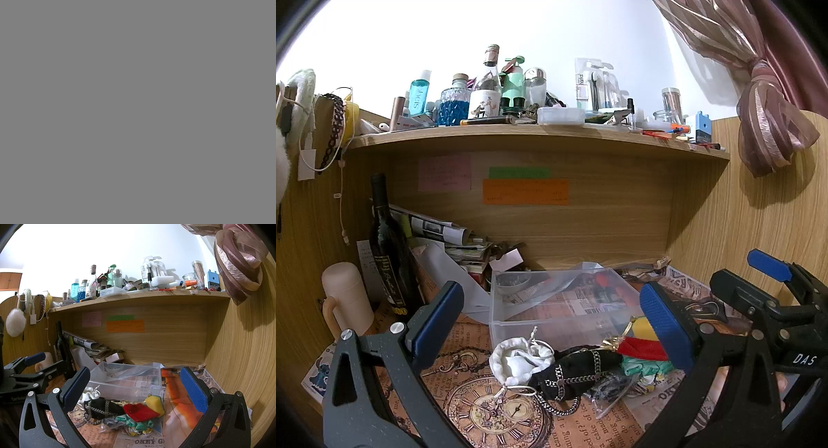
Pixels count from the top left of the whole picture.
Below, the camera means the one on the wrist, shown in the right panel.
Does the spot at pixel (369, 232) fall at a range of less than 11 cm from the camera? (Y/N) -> N
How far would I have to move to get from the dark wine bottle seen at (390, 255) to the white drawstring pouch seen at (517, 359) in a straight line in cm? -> Close to 25.1 cm.
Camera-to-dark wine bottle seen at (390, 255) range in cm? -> It's about 26.5 cm away.
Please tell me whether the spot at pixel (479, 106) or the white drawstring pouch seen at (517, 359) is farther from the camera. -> That would be the spot at pixel (479, 106).
